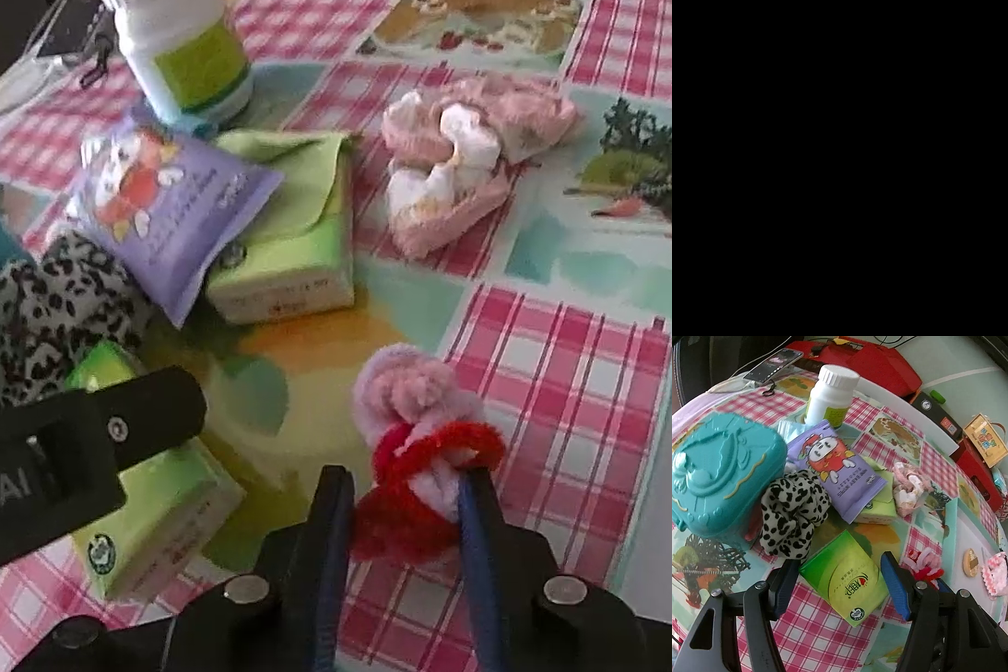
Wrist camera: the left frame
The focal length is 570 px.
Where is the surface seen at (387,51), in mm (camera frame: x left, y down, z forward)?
(-25, -157, 284)

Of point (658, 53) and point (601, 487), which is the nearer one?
point (601, 487)

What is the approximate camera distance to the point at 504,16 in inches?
10.96

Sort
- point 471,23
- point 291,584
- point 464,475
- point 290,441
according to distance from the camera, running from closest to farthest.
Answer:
point 291,584 → point 464,475 → point 290,441 → point 471,23

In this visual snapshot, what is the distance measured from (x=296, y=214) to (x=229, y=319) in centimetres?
4.3

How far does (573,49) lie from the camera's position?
0.247 metres

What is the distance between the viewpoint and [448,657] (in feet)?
0.430

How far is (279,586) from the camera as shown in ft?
0.267

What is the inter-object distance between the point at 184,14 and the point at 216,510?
0.224 m

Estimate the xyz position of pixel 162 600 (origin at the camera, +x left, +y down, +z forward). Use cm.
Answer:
(5.7, 8.3, 16.0)

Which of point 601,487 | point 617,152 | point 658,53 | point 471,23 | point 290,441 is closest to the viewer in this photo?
point 601,487

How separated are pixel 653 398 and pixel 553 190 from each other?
92mm

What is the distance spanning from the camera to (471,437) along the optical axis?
11.6 centimetres

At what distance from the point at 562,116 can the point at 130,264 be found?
0.172 m

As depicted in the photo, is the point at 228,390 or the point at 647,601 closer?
the point at 647,601

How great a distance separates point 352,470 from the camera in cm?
16.6

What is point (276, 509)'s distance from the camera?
0.546ft

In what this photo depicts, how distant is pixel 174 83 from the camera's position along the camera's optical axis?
0.260 m

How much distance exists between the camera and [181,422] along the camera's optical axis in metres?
0.133

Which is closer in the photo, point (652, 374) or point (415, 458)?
point (415, 458)

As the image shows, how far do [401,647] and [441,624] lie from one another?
1.3 centimetres

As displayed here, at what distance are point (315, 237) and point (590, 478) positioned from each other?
0.374 feet

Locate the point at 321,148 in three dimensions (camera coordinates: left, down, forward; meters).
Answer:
(0.006, -0.070, 0.205)
